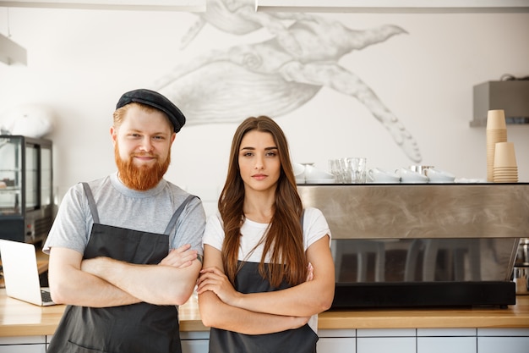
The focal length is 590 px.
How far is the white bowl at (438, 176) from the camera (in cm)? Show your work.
Edge pixels: (426, 175), (454, 176)
Real span ≈ 11.4 cm
Apparent span = √((454 - 426)² + (176 - 175)²) = 28 px
Distance from the camera = focal length · real span / apparent span = 590 · 11.4 / 28 = 240.2 cm
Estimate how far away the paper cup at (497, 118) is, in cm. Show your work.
Edge pixels: (496, 109), (496, 129)
Real span ≈ 8.7 cm
Apparent span = 129 - 109 = 20 px
Distance from the camera = focal length · real span / apparent span = 590 · 8.7 / 20 = 256.6 cm
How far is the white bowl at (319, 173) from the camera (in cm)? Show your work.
Edge pixels: (305, 177), (334, 178)
Real span ≈ 11.8 cm
Apparent span = √((334 - 305)² + (178 - 177)²) = 29 px
Distance from the camera = focal length · real span / apparent span = 590 · 11.8 / 29 = 240.1 cm
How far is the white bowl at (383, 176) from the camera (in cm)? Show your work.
Edge pixels: (366, 177), (400, 177)
Real span ≈ 13.6 cm
Apparent span = 400 - 366 = 34 px
Distance from the camera = focal length · real span / apparent span = 590 · 13.6 / 34 = 236.0 cm
